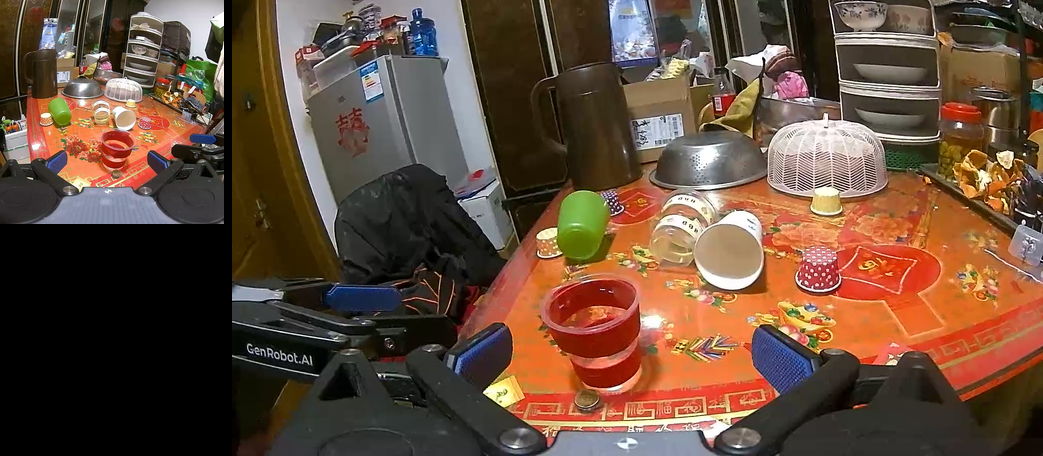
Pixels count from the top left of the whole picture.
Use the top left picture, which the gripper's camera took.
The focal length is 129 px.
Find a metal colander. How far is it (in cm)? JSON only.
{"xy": [83, 89], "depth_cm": 67.0}
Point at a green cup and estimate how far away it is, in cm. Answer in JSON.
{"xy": [59, 111], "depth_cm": 38.9}
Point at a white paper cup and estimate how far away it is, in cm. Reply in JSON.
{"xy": [124, 118], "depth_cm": 41.7}
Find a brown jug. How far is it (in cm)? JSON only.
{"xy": [44, 74], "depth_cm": 57.1}
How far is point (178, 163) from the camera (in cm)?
8.8
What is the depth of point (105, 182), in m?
0.255
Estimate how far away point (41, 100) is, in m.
0.589
